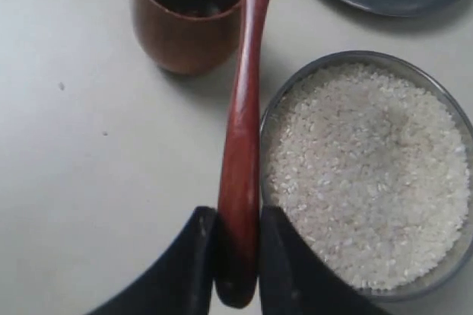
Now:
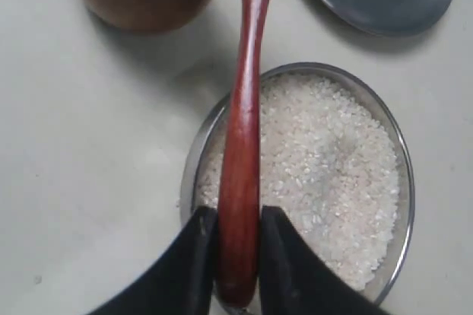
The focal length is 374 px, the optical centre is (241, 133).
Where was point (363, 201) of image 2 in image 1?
[430, 166]
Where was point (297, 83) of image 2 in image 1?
[333, 74]
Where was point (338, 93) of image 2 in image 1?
[376, 74]
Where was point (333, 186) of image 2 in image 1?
[395, 158]
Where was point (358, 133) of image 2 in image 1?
[406, 103]
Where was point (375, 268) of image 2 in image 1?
[459, 226]
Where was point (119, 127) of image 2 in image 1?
[199, 151]
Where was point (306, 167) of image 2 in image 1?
[357, 141]
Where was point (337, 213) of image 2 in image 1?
[407, 182]
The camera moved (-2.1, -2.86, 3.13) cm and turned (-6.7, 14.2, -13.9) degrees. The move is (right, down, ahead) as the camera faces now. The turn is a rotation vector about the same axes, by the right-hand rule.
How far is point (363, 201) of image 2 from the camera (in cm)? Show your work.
In image 1: (430, 166)
Lens distortion: small
With the camera's turn undone = (430, 166) rotated by (6.7, -14.2, 13.9) degrees = (317, 151)
Parallax in y = 151 - 201 = -50 px
Pixels from centre = 151 - 133 = 18 px
Depth = (focal length * move down - pixels from centre * move ahead) / parallax = (374 * (-2.86) - 18 * 3.13) / (-50) = (-1069.64 - 56.34) / (-50) = -1125.98 / (-50) = 22.5 cm
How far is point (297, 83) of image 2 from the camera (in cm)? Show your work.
In image 1: (333, 74)
Lens distortion: small
With the camera's turn undone = (333, 74) rotated by (6.7, -14.2, 13.9) degrees = (257, 44)
Parallax in x = 257 - 297 = -40 px
Pixels from centre = 257 - 241 = 16 px
Depth = (focal length * move right - pixels from centre * move ahead) / parallax = (374 * (-2.1) - 16 * 3.13) / (-40) = (-785.4 - 50.08) / (-40) = -835.48 / (-40) = 20.9 cm
